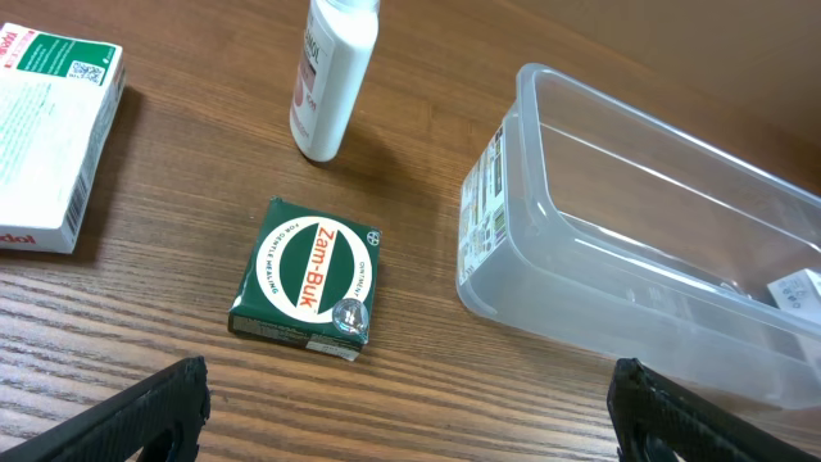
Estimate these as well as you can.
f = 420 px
Q1. Tell me how to nudge the arm so it's aiming right at the printed label near 317,50. Use inches. Format: JSON Use signs: + is right and down.
A1. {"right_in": -1.8, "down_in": -2.4}

Q2. From the gripper's perspective, how far above or below its aim is the small white bottle? Use inches. Format: JSON Positive means down.
A2. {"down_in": -1.5}

Q3. The green Zam-Buk box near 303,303: nearer than 2 inches to the end effector's fingertips? Format: JSON
A3. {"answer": false}

